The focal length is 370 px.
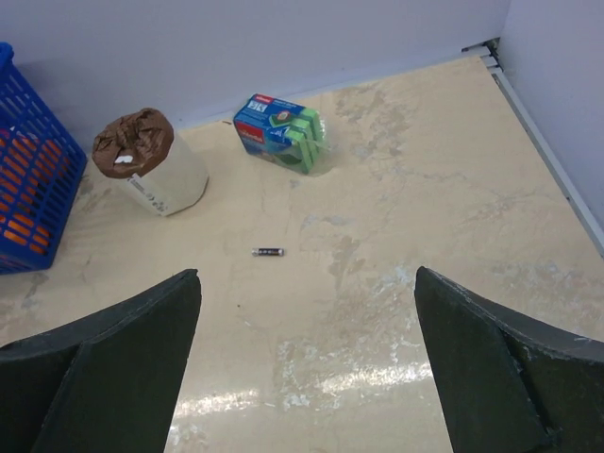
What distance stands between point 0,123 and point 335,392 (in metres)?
0.556

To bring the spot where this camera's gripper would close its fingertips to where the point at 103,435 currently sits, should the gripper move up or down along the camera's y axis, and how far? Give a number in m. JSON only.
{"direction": "down", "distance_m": 0.027}

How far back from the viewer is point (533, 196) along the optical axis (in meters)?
0.470

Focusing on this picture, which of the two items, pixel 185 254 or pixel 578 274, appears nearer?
pixel 578 274

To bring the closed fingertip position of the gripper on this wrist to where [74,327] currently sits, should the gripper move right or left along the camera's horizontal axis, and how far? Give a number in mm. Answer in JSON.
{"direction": "left", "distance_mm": 55}

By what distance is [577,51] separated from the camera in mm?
454

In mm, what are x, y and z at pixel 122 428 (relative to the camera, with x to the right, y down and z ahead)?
(-45, 47, 88)

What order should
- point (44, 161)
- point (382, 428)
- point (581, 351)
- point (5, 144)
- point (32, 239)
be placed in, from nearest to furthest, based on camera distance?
1. point (581, 351)
2. point (382, 428)
3. point (5, 144)
4. point (32, 239)
5. point (44, 161)

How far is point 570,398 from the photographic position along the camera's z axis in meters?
0.060

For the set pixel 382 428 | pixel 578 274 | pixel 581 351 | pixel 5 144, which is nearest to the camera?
pixel 581 351

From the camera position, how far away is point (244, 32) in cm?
56.6

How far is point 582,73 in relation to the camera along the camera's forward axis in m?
0.450

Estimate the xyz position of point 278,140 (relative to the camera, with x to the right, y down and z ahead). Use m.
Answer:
(-0.042, -0.127, 0.511)

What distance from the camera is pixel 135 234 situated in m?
0.565

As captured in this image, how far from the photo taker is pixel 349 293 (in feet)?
1.492

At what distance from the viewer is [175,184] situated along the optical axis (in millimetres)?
521

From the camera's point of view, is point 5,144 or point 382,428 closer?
point 382,428

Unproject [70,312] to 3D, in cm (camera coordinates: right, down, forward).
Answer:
(-33.9, 11.4, 52.1)

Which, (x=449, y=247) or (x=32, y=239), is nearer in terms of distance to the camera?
(x=449, y=247)

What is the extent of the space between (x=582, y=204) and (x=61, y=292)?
722 millimetres

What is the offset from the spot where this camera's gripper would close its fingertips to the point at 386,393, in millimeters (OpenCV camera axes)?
(83, 153, 244)

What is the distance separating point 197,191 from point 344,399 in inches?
14.05

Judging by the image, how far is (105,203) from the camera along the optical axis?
0.612 meters

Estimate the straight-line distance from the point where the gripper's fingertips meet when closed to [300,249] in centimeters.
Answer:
34.8

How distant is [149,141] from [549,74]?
0.554 metres

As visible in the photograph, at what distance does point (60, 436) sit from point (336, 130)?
563 mm

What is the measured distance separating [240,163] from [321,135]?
0.476 feet
